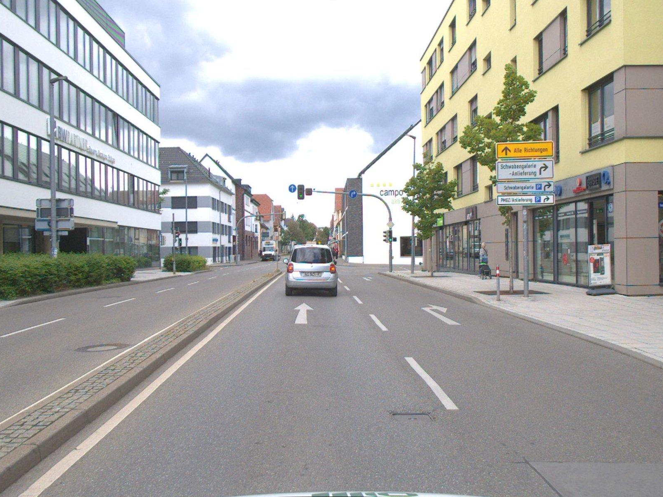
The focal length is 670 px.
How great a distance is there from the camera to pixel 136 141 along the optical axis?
52.1 meters

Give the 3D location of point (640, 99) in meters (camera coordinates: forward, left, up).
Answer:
(18.57, -8.57, 3.96)

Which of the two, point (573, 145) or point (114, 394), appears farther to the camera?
point (573, 145)

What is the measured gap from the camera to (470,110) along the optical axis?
3744 centimetres

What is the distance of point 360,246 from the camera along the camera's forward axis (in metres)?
78.5

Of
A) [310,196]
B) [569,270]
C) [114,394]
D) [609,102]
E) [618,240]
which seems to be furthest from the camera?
[310,196]

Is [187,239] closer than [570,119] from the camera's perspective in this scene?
No

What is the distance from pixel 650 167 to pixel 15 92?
27.0 meters

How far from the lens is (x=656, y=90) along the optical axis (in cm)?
1860

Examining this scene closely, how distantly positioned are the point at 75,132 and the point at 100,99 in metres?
5.15

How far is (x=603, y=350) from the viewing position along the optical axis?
1051 centimetres

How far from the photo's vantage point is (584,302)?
18.3 meters

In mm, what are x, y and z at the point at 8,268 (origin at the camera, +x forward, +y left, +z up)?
(21545, 10408, -611)

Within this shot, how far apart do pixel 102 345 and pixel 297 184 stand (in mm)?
38634

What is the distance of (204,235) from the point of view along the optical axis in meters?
77.1

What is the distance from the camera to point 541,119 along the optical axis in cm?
2553

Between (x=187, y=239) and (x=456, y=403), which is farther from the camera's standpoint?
(x=187, y=239)

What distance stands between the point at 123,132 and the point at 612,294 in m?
38.3

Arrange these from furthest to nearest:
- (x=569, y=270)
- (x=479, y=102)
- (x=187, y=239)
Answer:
(x=187, y=239) → (x=479, y=102) → (x=569, y=270)

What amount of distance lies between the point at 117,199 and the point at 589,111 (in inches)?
1349

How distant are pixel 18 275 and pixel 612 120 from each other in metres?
19.1

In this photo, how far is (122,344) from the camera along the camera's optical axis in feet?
35.0

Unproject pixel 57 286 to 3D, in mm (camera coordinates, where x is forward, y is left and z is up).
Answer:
(25198, 10313, -1376)
